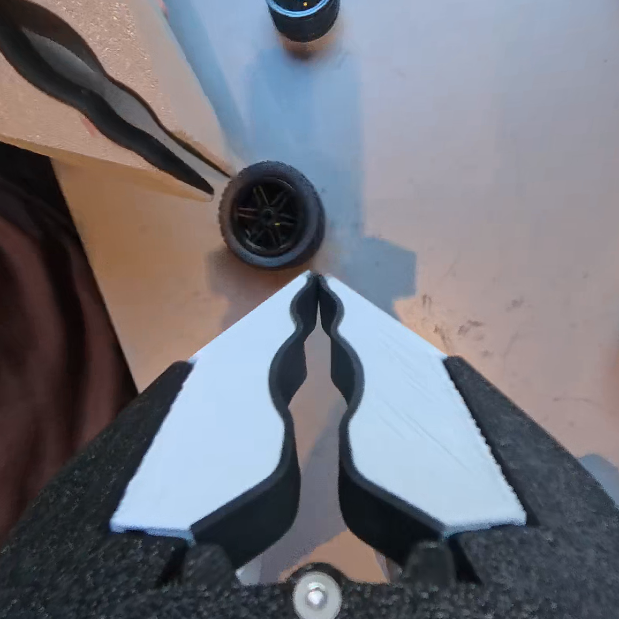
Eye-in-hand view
The estimated depth of the surface at 540,315 from the camera is 8 inches.
From where the picture was taken, the surface at 306,412 is about 8 inches away.
Measured from the camera, the surface at 454,463 is 3 inches away.
The estimated depth of the surface at 549,0 from the camera is 7 inches.
In this image, the depth of the surface at 31,24 is roughly 5 inches.
